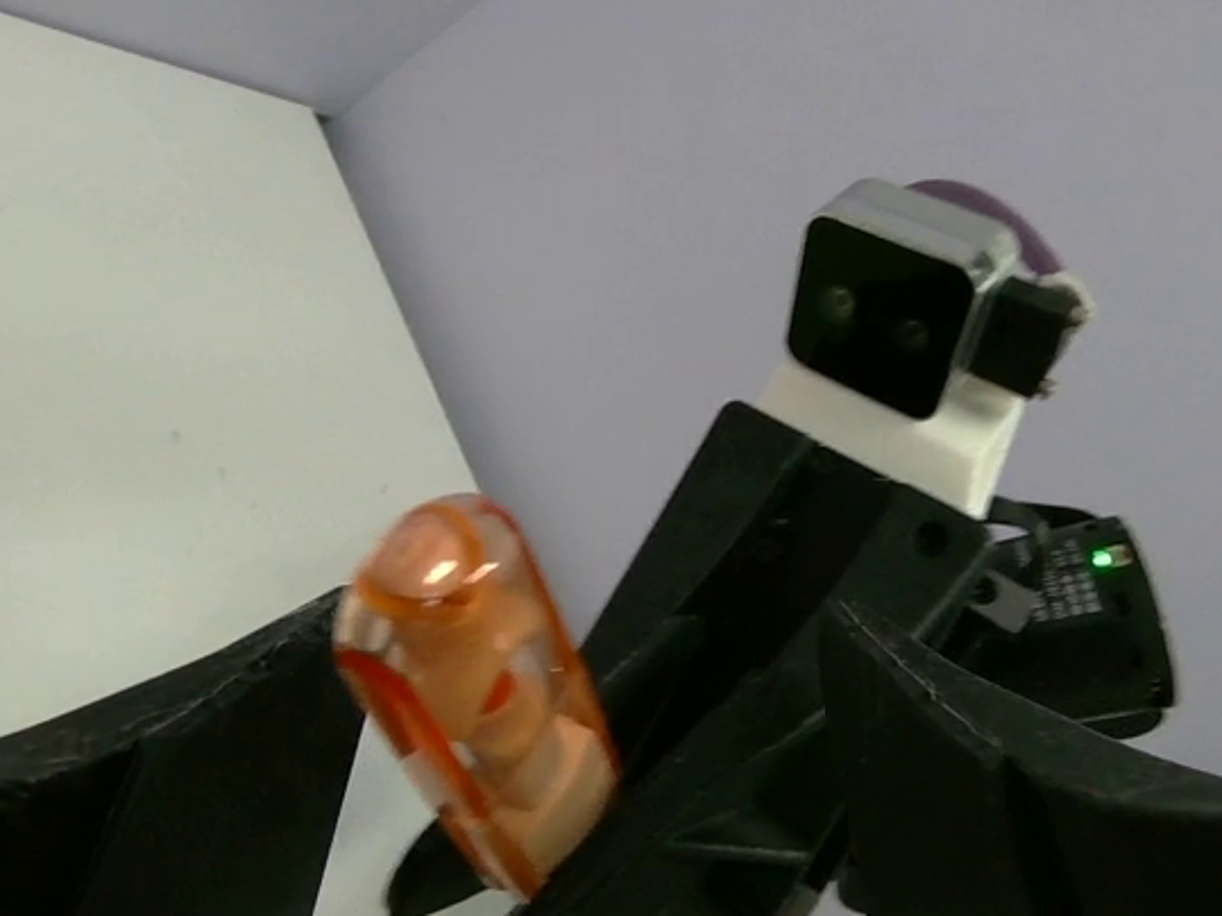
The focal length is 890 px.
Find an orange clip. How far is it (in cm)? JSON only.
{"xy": [452, 642], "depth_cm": 8.9}
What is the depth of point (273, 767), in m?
0.108
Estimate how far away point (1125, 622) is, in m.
0.234
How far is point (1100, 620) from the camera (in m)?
0.235
